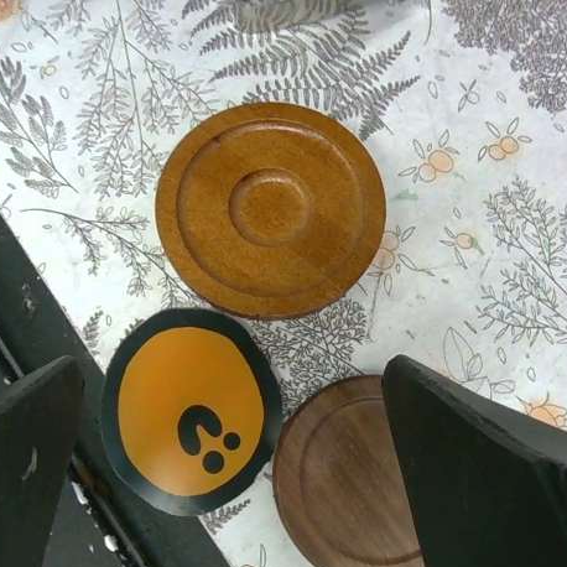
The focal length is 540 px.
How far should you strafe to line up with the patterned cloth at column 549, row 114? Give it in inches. right by 6.4 inches
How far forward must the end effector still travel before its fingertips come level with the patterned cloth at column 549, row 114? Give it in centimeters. around 16.9 centimeters
